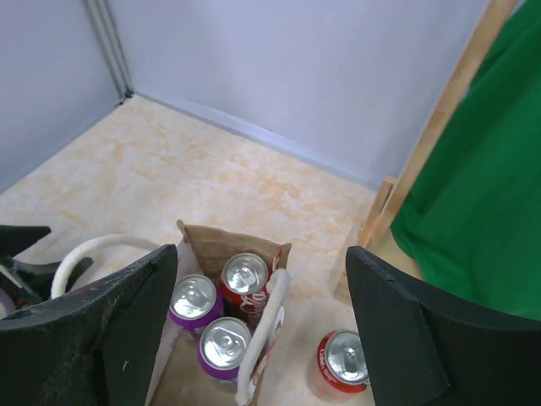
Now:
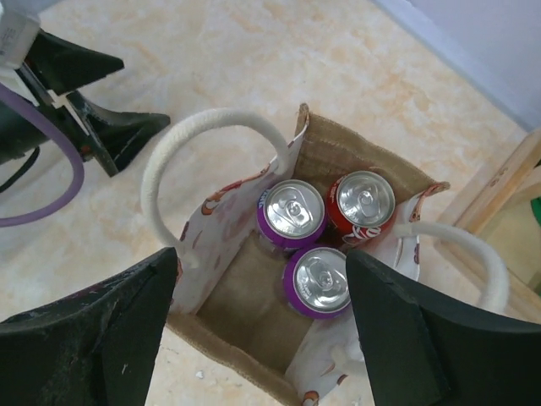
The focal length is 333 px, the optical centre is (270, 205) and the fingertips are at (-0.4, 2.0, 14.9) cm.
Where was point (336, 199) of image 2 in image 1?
[224, 280]
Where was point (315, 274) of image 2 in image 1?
[218, 342]
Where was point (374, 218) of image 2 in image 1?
[256, 285]
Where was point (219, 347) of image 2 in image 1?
out of view
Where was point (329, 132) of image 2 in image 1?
[203, 234]
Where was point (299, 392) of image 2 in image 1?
out of view
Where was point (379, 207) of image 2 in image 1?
[257, 275]
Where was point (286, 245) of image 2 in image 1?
[194, 326]
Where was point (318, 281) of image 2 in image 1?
[221, 346]
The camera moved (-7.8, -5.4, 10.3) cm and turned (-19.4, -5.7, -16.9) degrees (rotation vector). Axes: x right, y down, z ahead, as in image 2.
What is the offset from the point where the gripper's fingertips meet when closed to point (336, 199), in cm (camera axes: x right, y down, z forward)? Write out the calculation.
Same point in image 1: (224, 280)
Lens distortion: small
Without the rotation = (224, 280) rotated by (19.4, 5.7, 16.9) degrees = (255, 156)
Parallax in x = 255 − 336 = -81 px
Pixels from centre = 255 − 270 = -15 px
Depth = (focal length × move right − pixels from centre × move ahead) / parallax = (333 × (-7.8) − (-15) × 10.3) / (-81) = (-2597.4 − (-154.5)) / (-81) = -2442.9 / (-81) = 30.2 cm
Right of the camera = (x − centre x) × depth / focal length = (336 − 270) × 30.2 / 333 = 6.0 cm
Down from the camera = (y − centre y) × depth / focal length = (199 − 205) × 30.2 / 333 = -0.5 cm
Offset = (right, down, depth) − fingertips = (6.0, -0.5, 30.2) − (-0.4, 2.0, 14.9) = (6.4, -2.5, 15.3) cm
Between the fingers? no
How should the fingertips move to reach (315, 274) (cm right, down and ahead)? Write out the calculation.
Same point in image 1: (218, 342)
Lens distortion: small
Without the rotation = (218, 342) rotated by (19.4, 5.7, 16.9) degrees = (235, 208)
Parallax in x = 235 − 315 = -80 px
Pixels from centre = 235 − 270 = -35 px
Depth = (focal length × move right − pixels from centre × move ahead) / parallax = (333 × (-7.8) − (-35) × 10.3) / (-80) = (-2597.4 − (-360.5)) / (-80) = -2236.9 / (-80) = 28.0 cm
Right of the camera = (x − centre x) × depth / focal length = (315 − 270) × 28.0 / 333 = 3.8 cm
Down from the camera = (y − centre y) × depth / focal length = (274 − 205) × 28.0 / 333 = 5.8 cm
Offset = (right, down, depth) − fingertips = (3.8, 5.8, 28.0) − (-0.4, 2.0, 14.9) = (4.2, 3.8, 13.1) cm
Between the fingers? no
